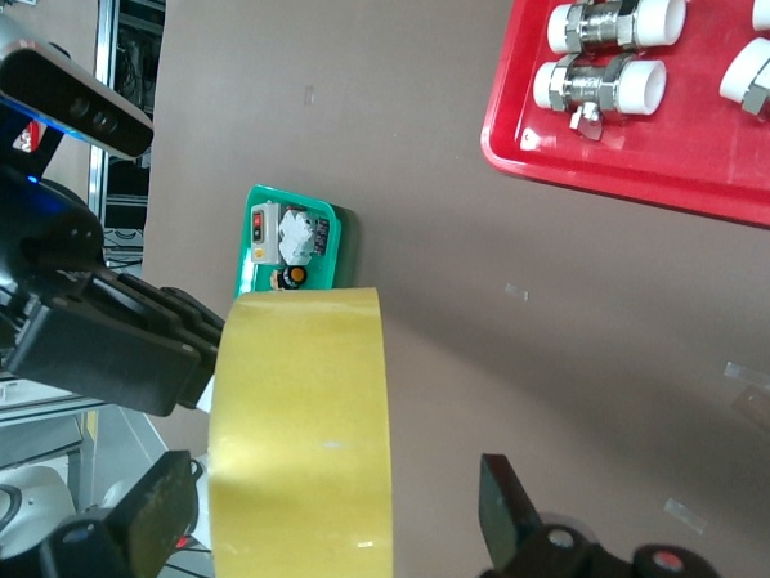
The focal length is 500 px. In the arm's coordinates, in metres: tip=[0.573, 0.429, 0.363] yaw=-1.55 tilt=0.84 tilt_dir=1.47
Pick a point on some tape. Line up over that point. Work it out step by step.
Tape: pixel (300, 443)
Where the gripper would land: (341, 465)
Gap right in the picture ≈ -0.005 m
Gap up in the picture ≈ 0.009 m
Picture right, in the arm's axes = (cos(yaw), sin(yaw)) = (cos(-1.55), sin(-1.55)) = (0.021, -1.000)
Picture up, in the arm's axes = (-sin(yaw), cos(yaw)) = (1.000, 0.021)
Move = gap right × picture right + gap up × picture up = -0.005 × (0.021, -1.000) + 0.009 × (1.000, 0.021) = (0.009, 0.005) m
Target = tip + move = (0.573, 0.429) + (0.009, 0.005) = (0.582, 0.434) m
Length of the move = √(0.009² + 0.005²) = 0.010 m
Lined up to begin with (within 0.02 m)? 0.010 < 0.02, so yes
